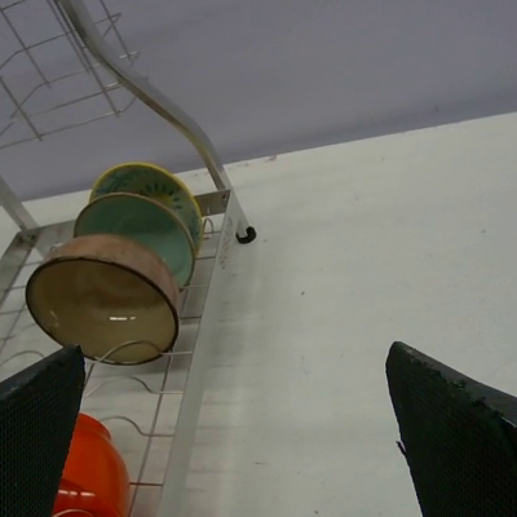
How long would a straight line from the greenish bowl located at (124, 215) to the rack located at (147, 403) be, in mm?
178 mm.
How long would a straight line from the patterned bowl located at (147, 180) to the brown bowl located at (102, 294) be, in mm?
119 mm.
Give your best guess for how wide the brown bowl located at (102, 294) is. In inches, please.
5.0 in.
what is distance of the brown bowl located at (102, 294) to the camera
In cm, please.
44.9 cm.
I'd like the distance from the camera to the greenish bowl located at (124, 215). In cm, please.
47.9 cm.
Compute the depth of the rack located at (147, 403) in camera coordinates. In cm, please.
47.5 cm.
